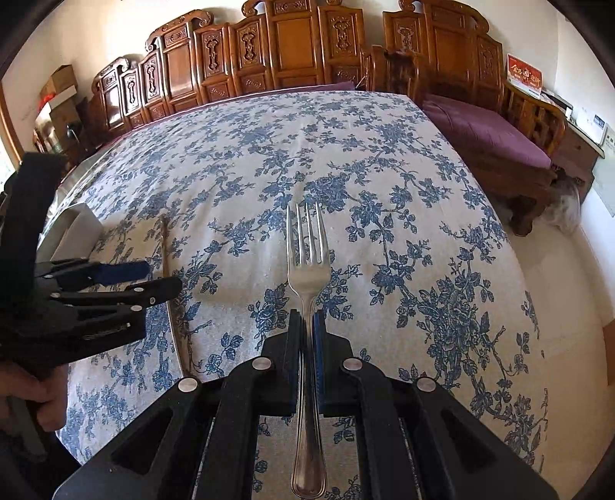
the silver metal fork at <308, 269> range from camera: 14.5 cm
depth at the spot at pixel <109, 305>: 9.8 cm
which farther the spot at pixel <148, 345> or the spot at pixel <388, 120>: the spot at pixel <388, 120>
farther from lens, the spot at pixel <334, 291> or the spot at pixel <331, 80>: the spot at pixel <331, 80>
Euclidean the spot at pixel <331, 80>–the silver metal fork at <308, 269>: 120.8 cm
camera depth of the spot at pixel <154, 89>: 99.3 cm
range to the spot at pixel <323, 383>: 7.3 cm
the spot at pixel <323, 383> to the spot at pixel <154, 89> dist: 177.0 cm
